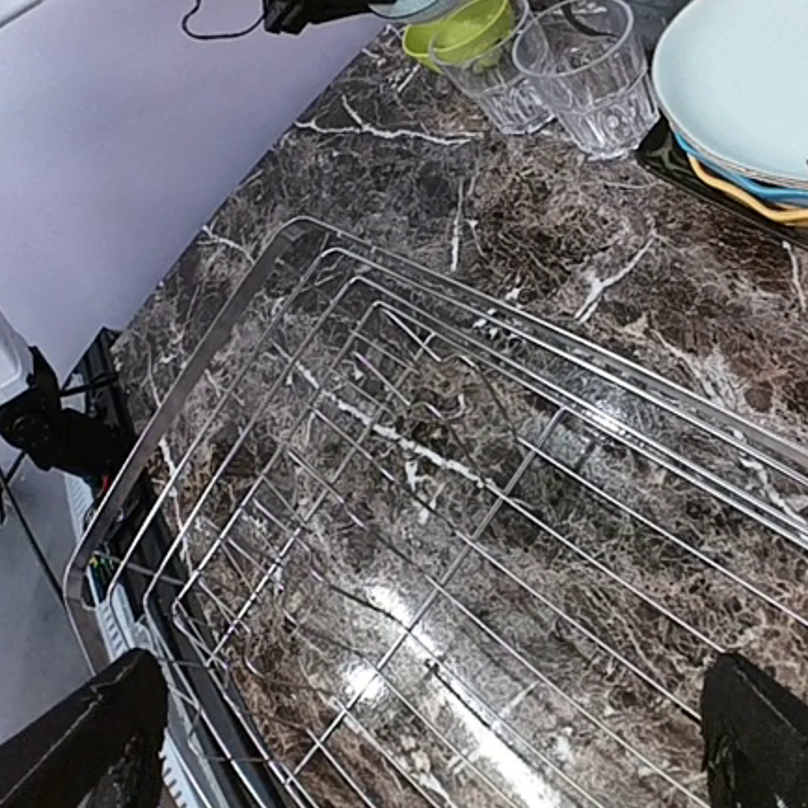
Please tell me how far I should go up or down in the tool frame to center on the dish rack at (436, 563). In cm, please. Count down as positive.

16.9

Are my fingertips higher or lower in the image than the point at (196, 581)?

lower

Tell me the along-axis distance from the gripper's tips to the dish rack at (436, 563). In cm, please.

21.8

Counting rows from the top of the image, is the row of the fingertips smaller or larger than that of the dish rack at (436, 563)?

larger

